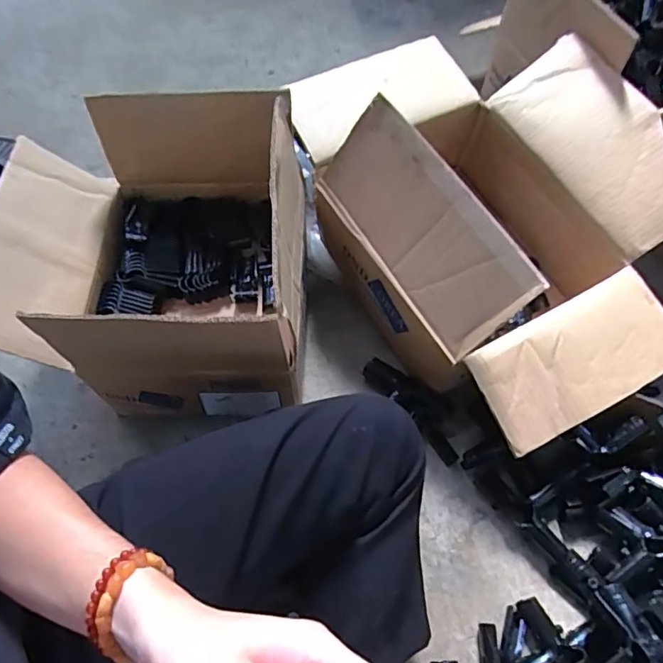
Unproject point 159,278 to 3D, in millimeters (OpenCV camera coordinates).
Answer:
(-242, -72, 736)

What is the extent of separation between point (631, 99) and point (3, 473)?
0.852m

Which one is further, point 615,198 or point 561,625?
point 615,198

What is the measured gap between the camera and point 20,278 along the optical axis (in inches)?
25.34

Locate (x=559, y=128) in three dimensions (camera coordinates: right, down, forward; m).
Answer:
(0.309, -0.273, 0.779)

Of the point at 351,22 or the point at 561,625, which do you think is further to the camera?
the point at 351,22

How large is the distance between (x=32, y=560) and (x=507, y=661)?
0.521 metres

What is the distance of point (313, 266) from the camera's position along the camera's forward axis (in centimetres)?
83.7

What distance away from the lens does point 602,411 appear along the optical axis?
0.643 m

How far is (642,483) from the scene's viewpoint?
64.1cm

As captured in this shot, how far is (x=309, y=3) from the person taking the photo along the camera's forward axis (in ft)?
4.106

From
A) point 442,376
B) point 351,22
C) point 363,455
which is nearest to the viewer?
point 363,455

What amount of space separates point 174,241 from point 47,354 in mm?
241

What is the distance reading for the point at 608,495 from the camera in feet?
2.076

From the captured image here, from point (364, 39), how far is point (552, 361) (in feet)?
2.858

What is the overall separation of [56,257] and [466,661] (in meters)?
0.705

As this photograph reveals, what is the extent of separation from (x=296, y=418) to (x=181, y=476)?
11.8 centimetres

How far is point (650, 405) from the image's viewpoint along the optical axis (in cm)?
65.5

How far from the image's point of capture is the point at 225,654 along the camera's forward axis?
0.224 meters

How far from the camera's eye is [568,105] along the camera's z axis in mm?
781

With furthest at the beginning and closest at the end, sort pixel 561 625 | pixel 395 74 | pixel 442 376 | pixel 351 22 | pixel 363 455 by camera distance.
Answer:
pixel 351 22 > pixel 395 74 > pixel 442 376 > pixel 561 625 > pixel 363 455

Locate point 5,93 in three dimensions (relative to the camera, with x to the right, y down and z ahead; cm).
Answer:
(-77.1, -55.5, 125.3)
